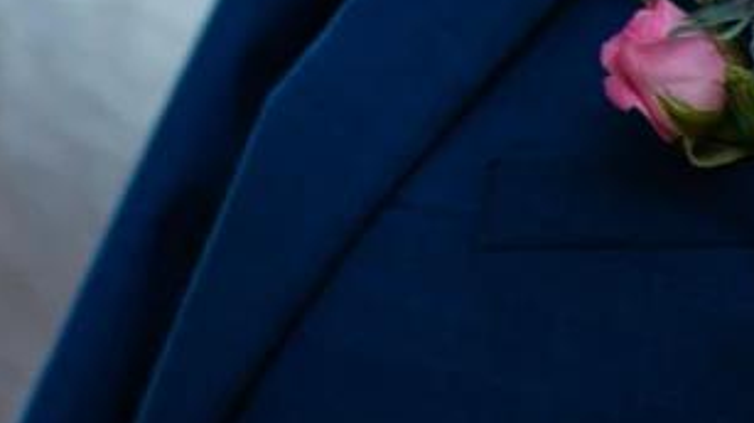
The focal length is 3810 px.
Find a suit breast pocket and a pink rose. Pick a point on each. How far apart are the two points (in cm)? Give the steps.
Suit breast pocket: pixel (681, 200), depth ≈ 96.9 cm
Pink rose: pixel (664, 67), depth ≈ 94.4 cm
Offset in the image plane ≈ 3.6 cm
Depth offset = 96.9 − 94.4 = 2.5 cm
Total distance = √(offset in the image plane² + depth offset²) = √(3.6² + 2.5²) = 4.4 cm
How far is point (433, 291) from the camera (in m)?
0.998
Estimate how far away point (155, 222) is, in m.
1.128
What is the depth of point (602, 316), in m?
0.971
